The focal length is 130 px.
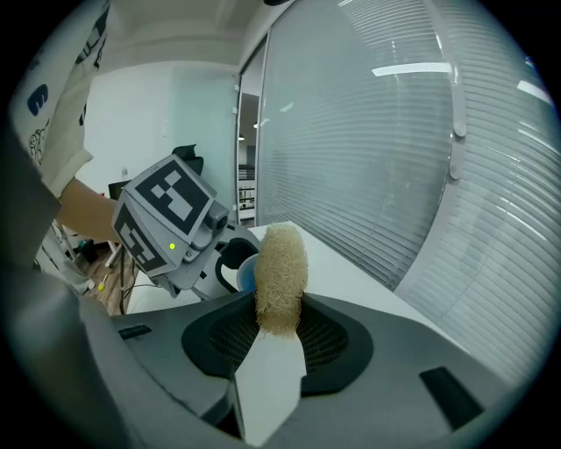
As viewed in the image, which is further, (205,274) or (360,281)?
(360,281)

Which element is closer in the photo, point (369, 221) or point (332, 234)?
point (369, 221)

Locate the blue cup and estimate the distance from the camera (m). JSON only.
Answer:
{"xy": [247, 272], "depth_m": 0.159}

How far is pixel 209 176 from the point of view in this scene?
1.496 meters

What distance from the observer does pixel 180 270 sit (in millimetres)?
92

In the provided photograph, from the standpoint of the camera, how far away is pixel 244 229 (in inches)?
7.15

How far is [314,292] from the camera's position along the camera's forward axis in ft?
0.908

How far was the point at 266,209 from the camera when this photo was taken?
37.58 inches

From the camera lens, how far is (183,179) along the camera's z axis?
9.6 centimetres

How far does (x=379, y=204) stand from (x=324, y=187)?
0.216 metres

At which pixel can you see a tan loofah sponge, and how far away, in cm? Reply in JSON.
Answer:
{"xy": [281, 275], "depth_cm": 9.2}

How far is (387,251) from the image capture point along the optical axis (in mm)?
318

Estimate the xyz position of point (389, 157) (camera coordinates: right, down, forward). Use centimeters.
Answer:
(29.0, -17.6, 26.9)

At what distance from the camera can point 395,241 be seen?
29.5cm

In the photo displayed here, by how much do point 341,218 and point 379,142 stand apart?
0.893 ft

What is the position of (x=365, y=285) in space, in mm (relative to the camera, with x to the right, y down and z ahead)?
(222, 161, 292)

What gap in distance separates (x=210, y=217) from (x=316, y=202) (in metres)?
0.479

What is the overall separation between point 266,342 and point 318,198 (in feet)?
1.622

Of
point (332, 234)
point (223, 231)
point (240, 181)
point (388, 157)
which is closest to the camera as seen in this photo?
point (223, 231)
